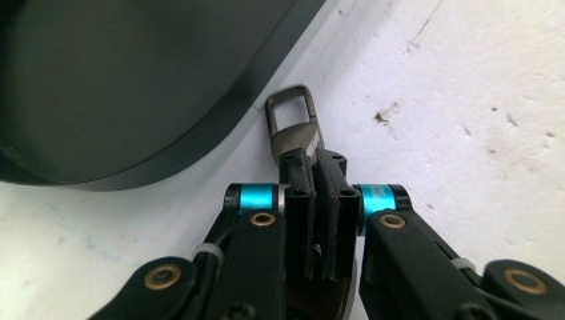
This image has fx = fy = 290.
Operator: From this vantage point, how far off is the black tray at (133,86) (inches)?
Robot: 5.4 in
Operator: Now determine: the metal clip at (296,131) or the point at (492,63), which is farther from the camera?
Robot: The point at (492,63)
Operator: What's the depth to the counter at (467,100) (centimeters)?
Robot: 13.1 cm
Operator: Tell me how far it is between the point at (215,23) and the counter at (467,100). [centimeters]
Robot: 12.5 cm
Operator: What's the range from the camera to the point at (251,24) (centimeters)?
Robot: 14.2 cm
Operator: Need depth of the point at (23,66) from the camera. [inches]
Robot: 5.6 in
